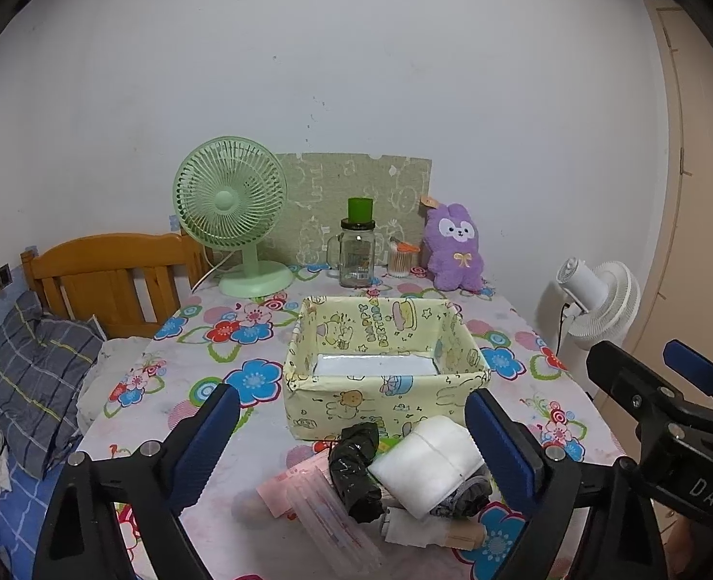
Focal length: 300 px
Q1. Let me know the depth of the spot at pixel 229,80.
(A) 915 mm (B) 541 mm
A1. (B) 541 mm

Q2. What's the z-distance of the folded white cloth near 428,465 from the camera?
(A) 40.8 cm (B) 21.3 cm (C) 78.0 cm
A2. (B) 21.3 cm

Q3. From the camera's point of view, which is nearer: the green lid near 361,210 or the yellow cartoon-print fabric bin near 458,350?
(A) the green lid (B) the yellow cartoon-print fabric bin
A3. (B) the yellow cartoon-print fabric bin

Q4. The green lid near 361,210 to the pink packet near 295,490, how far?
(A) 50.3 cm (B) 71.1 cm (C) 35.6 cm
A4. (A) 50.3 cm

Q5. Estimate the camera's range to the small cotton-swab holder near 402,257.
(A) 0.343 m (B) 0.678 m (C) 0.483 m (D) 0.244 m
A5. (B) 0.678 m

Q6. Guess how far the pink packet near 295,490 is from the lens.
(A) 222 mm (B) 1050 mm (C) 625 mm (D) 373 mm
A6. (A) 222 mm

